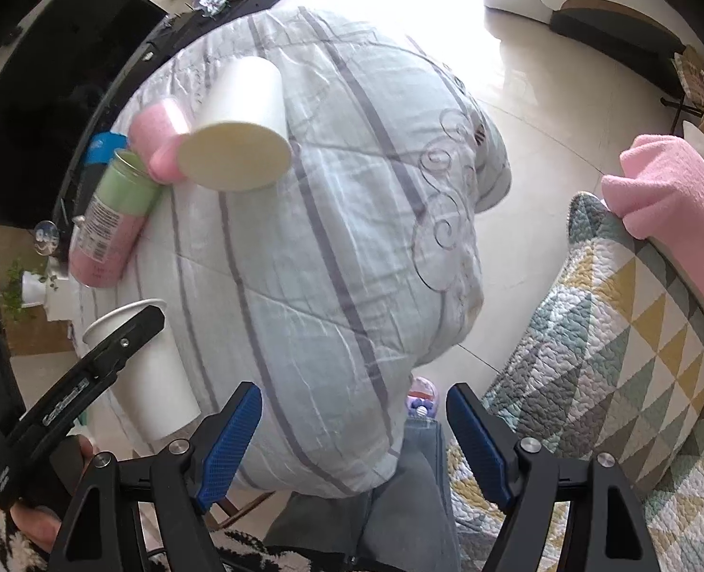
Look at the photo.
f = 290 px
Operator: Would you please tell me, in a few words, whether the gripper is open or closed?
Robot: It is open.
Operator: Along the viewing direction, how far away is the point at (572, 254) (centimeters)?
Robot: Looks like 52.4 centimetres.
Operator: If you measured straight from the point at (444, 79) to the quilted seat located at (597, 328) with a ruler, what would you get (centimeters)?
Robot: roughly 47.0 centimetres
Operator: Give an estimate of the distance between the point at (197, 273) and the point at (357, 232). (Unit: centimeters)
Robot: My estimate is 13.3 centimetres.
Operator: I need to know: is the quilted seat located at (597, 328) over 22 centimetres from the camera? True or false?
Robot: True.
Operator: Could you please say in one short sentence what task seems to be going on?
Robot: Someone seems to be using a hand-held gripper to handle or tidy items on a cloth-covered surface.
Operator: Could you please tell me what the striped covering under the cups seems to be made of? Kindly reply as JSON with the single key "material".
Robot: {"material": "fabric"}
